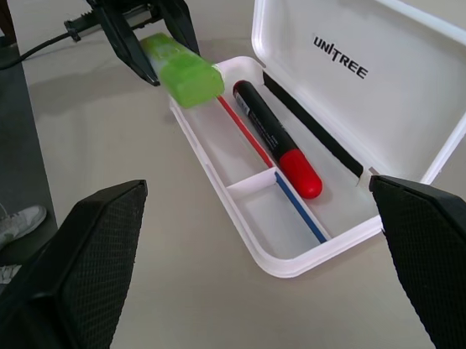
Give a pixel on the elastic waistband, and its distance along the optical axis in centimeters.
I don't see the elastic waistband anywhere in the frame.
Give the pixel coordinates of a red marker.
(276,138)
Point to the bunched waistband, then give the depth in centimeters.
I can't see the bunched waistband here.
